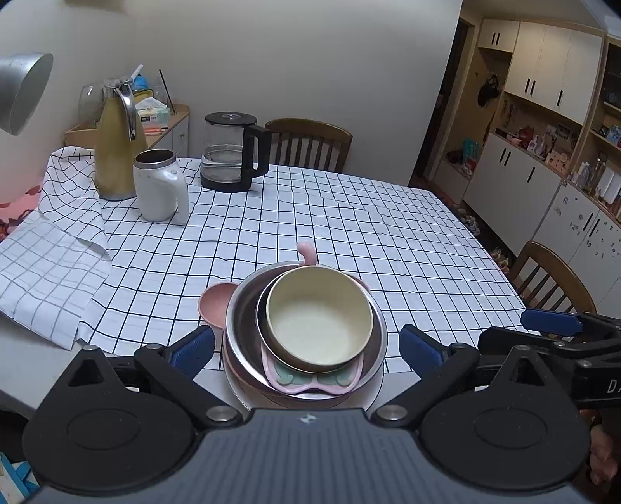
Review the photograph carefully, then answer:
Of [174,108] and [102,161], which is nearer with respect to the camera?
[102,161]

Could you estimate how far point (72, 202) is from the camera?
19.62 inches

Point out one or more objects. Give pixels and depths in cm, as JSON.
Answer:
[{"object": "cream bowl", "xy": [318, 318], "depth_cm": 32.6}, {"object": "steel bowl", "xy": [243, 310], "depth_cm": 31.2}]

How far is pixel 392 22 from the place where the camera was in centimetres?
102.6

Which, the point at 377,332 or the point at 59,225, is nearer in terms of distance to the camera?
the point at 377,332

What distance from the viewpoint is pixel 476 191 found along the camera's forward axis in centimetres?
245.4

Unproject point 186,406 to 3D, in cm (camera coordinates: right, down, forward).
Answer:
(-3.0, 3.6, 6.1)

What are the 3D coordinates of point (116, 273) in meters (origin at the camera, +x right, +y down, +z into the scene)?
(-0.319, 0.025, 0.409)

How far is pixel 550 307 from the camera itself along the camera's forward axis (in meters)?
1.52

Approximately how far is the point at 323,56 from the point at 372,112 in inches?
15.31

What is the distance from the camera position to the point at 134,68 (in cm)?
99.7

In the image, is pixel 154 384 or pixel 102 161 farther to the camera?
pixel 102 161

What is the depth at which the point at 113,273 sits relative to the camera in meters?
0.41

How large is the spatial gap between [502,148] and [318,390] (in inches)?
108.51

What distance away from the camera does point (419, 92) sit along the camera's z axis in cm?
128.5

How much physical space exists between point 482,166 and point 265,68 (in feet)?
7.35

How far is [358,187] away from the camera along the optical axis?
848mm

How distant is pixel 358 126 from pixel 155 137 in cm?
100.1
